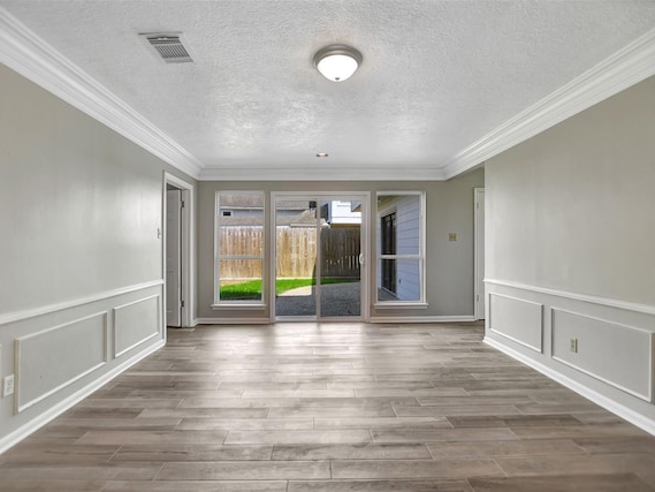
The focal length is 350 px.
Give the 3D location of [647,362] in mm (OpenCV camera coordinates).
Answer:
(2179, 793, 2489)

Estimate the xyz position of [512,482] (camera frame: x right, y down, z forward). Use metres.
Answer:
(0.98, 1.25, 1.91)

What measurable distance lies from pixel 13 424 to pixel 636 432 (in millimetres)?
4033

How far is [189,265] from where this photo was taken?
5448 millimetres

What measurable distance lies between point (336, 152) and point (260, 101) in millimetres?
1813

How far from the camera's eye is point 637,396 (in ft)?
8.36

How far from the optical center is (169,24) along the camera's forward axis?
6.63 ft

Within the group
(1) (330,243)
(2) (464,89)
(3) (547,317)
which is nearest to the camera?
(2) (464,89)

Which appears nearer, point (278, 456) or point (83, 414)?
point (278, 456)

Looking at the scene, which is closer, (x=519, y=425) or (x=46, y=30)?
(x=46, y=30)

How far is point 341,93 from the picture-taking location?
2980 millimetres

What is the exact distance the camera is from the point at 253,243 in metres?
5.83

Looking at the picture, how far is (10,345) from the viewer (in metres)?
2.15

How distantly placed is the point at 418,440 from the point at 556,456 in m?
0.79

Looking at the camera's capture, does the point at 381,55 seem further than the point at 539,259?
No

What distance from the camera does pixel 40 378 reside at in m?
2.39

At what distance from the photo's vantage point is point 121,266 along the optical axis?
136 inches

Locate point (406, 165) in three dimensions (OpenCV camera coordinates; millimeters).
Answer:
(1238, -1268, 5610)

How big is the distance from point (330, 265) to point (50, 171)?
4.06 m

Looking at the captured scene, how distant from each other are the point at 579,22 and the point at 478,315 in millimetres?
4637

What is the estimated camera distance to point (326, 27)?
207 centimetres

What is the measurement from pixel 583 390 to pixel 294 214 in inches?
171

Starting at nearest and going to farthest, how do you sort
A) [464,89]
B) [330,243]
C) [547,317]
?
1. [464,89]
2. [547,317]
3. [330,243]
